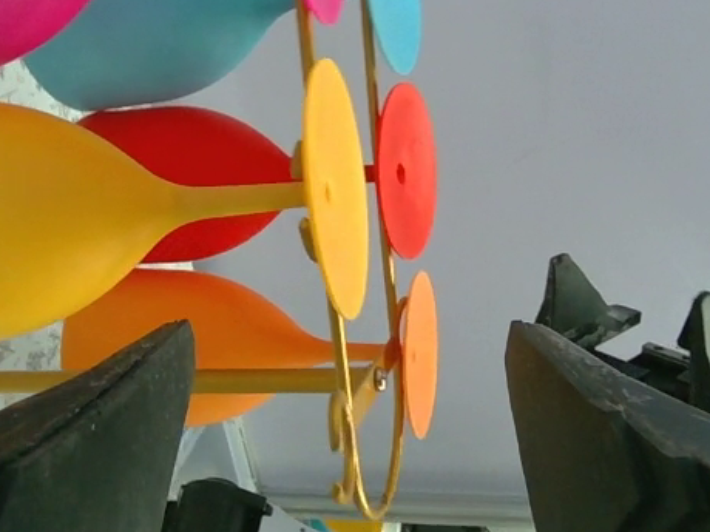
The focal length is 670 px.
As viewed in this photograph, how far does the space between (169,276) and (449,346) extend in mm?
552

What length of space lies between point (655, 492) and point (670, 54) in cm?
67.3

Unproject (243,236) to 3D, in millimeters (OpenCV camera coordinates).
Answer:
(-55, -15, 331)

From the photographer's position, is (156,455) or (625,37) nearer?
(156,455)

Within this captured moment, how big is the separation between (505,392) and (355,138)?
0.686 m

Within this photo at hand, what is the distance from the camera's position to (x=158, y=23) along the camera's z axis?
28.7cm

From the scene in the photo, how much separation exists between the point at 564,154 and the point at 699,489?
0.680m

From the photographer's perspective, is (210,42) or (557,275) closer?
(210,42)

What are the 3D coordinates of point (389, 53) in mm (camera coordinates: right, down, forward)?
(14, -88, 272)

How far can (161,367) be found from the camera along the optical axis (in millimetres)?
120

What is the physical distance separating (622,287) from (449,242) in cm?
20.4

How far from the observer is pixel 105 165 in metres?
0.199

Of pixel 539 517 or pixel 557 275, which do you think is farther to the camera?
pixel 557 275

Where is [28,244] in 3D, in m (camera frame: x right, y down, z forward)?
(-0.093, -0.006, 0.191)

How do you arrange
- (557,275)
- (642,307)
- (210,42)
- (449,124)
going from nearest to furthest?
(210,42) → (557,275) → (449,124) → (642,307)

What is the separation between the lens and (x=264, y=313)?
1.065ft

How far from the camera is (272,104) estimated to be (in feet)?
2.436

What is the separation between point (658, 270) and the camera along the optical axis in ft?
2.421

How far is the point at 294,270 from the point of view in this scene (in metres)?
0.832

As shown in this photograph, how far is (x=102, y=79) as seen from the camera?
30.3 centimetres

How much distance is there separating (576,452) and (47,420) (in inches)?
2.98

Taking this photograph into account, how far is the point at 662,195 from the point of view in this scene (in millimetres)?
700

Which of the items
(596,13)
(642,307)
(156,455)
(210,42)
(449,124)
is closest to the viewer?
(156,455)
